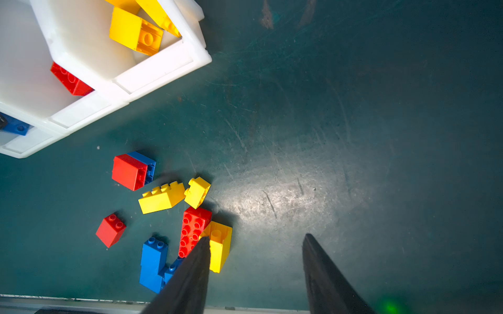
is the claw on the right of the small yellow lego located at (131,31)?
A: No
B: Yes
Answer: B
Is the yellow square brick located at (196,192) positioned left of the gripper?
A: Yes
B: No
Answer: A
Looking at this image, if the gripper moves 58 mm forward, will the fingertips stop short of the yellow square brick located at (196,192)?
A: No
B: Yes
Answer: B
Where is the small yellow lego located at (131,31) vertically in the frame compared to the yellow square brick located at (196,192), up or down?
A: down
B: up
Answer: B
